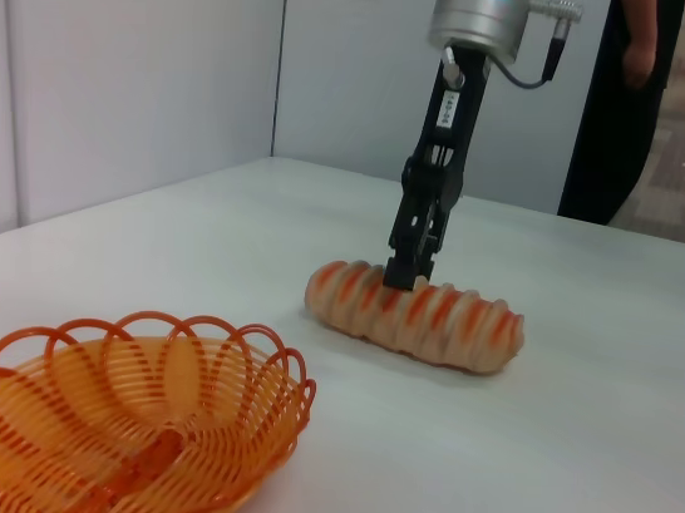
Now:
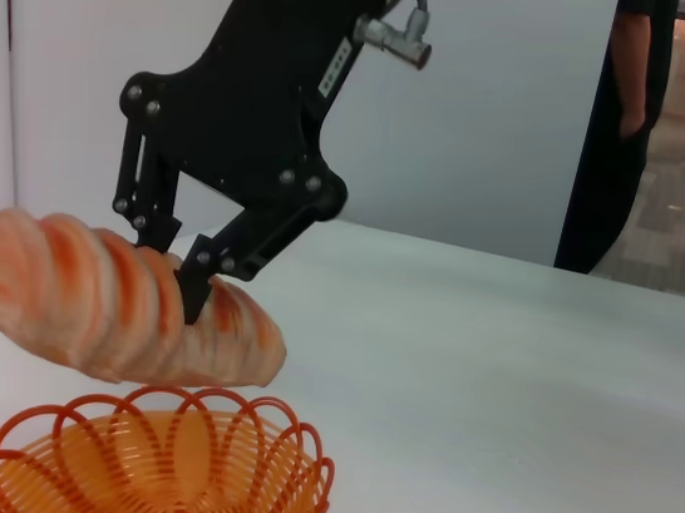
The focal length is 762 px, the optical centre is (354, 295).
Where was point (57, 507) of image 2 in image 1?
[49, 424]
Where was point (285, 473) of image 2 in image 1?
[271, 396]
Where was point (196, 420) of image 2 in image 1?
[186, 347]
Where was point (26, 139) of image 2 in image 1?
[23, 79]
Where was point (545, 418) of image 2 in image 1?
[534, 354]
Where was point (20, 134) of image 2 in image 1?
[17, 73]
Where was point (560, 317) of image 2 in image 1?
[557, 262]
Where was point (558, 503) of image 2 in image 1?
[541, 431]
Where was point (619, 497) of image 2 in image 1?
[602, 426]
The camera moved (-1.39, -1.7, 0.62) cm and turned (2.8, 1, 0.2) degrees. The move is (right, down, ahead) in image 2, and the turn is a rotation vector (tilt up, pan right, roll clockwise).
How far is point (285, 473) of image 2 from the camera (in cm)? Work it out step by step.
Same point in image 1: (271, 396)
Lens distortion: small
Without the rotation = (271, 396) rotated by (-2.8, -1, -0.2) degrees = (257, 435)
Disparity in y = 435 - 473 = -38 px
Pixels from centre = 435 - 295 = 140 px
Depth = (focal length * move down - pixels from centre * move ahead) / disparity = (762 * (-1.7) - 140 * 0.62) / (-38) = (-1295.4 - 86.8) / (-38) = -1382.2 / (-38) = 36.4 cm
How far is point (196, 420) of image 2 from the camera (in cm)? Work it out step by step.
Same point in image 1: (186, 347)
Lens distortion: small
Without the rotation = (186, 347) rotated by (-2.8, -1, -0.2) degrees = (171, 385)
Disparity in y = 385 - 420 = -35 px
Pixels from centre = 385 - 295 = 90 px
Depth = (focal length * move down - pixels from centre * move ahead) / disparity = (762 * (-1.7) - 90 * 0.62) / (-35) = (-1295.4 - 55.8) / (-35) = -1351.2 / (-35) = 38.6 cm
